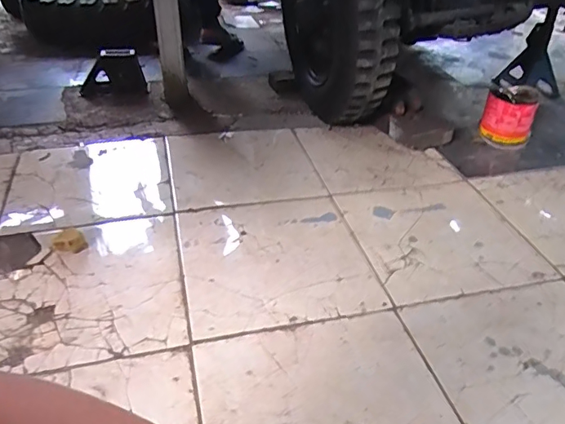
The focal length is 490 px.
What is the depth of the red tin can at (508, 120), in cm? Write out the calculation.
Edge pixels: (508, 87), (508, 148)
Actual size ~ 19.5 cm
Size in pixels = 148 - 87 = 61 px
Depth = focal length * actual size / size in pixels = 490 * 19.5 / 61 = 156.6 cm
